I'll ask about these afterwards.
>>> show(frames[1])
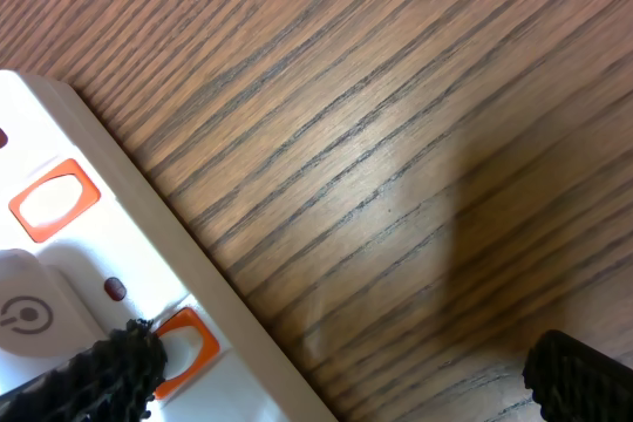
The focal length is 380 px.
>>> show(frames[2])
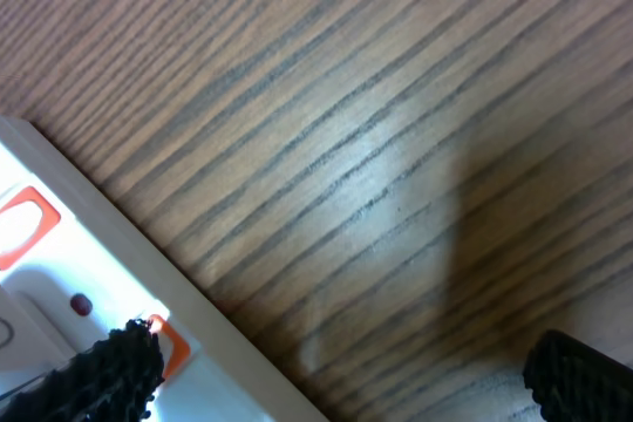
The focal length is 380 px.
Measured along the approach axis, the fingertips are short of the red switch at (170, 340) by 7 millimeters.
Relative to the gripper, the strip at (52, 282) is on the left.
